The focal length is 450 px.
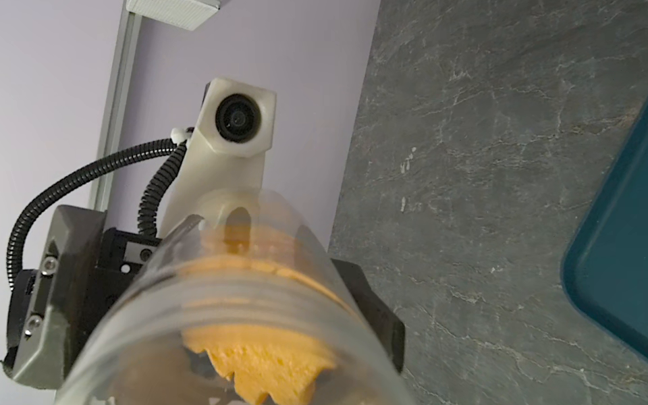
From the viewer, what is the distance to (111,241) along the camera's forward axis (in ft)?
0.57

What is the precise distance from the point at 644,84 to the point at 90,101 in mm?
617

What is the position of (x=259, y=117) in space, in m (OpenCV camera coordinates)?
(-0.027, -0.032, 0.182)

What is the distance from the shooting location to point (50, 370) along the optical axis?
141 millimetres

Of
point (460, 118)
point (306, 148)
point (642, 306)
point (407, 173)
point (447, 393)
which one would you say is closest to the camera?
point (642, 306)

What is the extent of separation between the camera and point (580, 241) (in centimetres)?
42.6

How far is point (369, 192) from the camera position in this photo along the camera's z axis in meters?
0.71

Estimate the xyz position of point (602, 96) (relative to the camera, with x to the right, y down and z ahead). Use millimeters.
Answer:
(226, -84, 440)

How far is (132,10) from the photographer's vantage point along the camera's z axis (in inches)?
23.40

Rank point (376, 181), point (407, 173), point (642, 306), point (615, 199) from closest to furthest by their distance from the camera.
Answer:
point (642, 306), point (615, 199), point (407, 173), point (376, 181)

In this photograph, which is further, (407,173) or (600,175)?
(407,173)

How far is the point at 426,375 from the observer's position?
21.81 inches

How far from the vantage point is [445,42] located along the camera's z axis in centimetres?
61.5

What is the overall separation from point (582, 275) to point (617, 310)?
0.118 feet

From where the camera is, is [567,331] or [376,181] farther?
[376,181]

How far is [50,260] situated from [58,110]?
54.3 centimetres

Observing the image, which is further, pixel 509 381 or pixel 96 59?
pixel 96 59

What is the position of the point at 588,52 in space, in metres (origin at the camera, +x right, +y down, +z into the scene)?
(0.224, -0.124, 0.456)

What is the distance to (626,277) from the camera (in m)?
0.40

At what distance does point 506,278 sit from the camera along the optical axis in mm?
488

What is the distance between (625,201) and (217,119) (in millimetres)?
355

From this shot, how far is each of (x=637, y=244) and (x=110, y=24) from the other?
2.087 ft

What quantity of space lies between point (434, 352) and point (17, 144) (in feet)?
1.97
